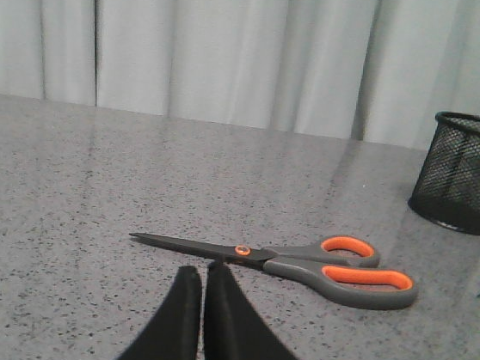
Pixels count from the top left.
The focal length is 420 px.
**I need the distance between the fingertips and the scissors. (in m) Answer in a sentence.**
The scissors are located 0.197 m from the end effector's fingertips.

